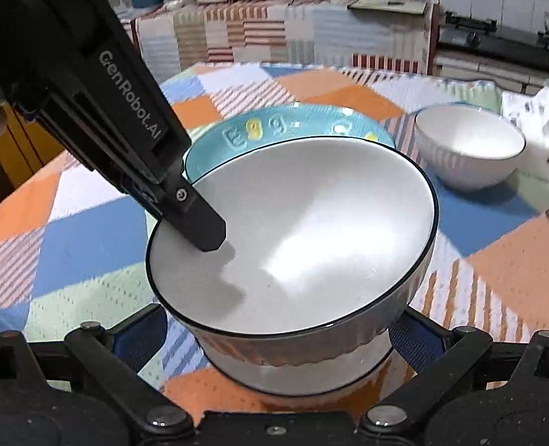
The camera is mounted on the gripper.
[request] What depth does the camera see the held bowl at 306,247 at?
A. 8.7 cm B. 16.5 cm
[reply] B
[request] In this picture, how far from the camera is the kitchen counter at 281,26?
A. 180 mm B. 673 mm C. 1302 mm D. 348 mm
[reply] C
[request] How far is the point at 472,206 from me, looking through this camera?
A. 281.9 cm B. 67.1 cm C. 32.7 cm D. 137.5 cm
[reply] C
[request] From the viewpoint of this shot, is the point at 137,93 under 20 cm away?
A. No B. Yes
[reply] B
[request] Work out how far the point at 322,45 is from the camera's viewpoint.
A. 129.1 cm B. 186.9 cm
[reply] A
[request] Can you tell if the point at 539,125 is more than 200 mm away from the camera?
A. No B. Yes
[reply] B
